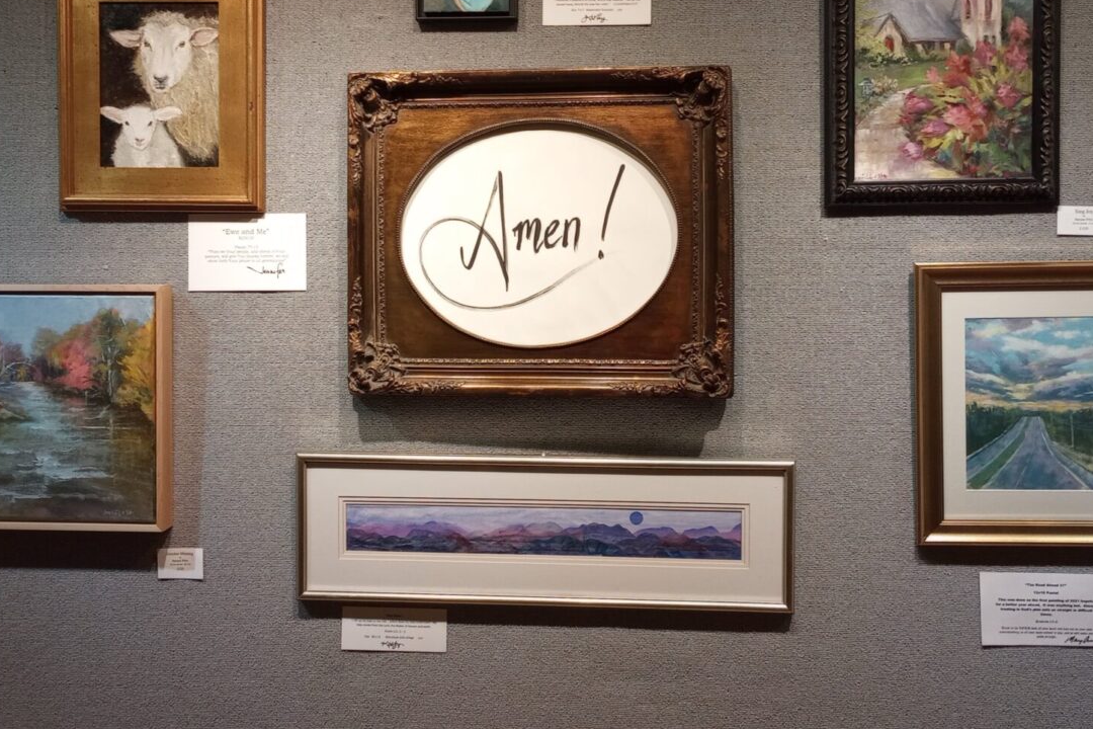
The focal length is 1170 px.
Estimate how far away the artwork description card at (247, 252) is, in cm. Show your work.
Endpoints: (188, 253), (306, 251)
Physical size ≈ 21.2 cm
Apparent size = sqrt((306 - 188)^2 + (253 - 251)^2) = 118 px
Depth = focal length * physical size / apparent size = 1170 * 21.2 / 118 = 210.2 cm
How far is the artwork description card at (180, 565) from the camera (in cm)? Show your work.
Endpoints: (156, 563), (204, 563)
Physical size ≈ 8.6 cm
Apparent size = 204 - 156 = 48 px
Depth = focal length * physical size / apparent size = 1170 * 8.6 / 48 = 209.6 cm
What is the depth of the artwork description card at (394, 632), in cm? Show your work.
Endpoints: (341, 628), (447, 631)
Physical size ≈ 19.0 cm
Apparent size = sqrt((447 - 341)^2 + (631 - 628)^2) = 106 px
Depth = focal length * physical size / apparent size = 1170 * 19.0 / 106 = 209.7 cm
